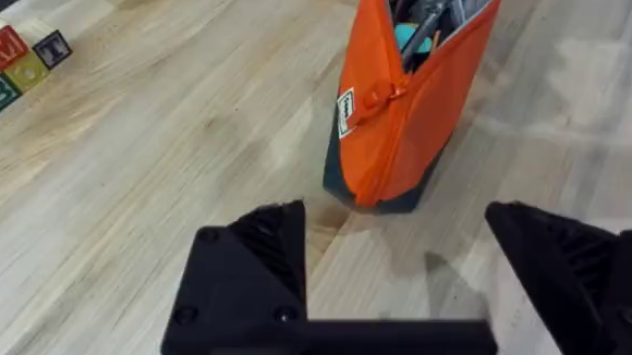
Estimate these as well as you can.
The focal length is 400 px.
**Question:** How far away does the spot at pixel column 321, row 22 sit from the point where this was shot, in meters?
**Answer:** 0.411

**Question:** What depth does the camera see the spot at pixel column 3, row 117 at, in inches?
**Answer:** 13.3

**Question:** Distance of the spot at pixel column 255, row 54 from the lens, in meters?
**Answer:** 0.386

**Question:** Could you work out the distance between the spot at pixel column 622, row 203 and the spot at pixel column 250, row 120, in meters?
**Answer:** 0.319

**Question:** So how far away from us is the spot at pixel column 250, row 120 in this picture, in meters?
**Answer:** 0.350

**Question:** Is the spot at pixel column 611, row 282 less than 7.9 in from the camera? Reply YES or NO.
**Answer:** YES

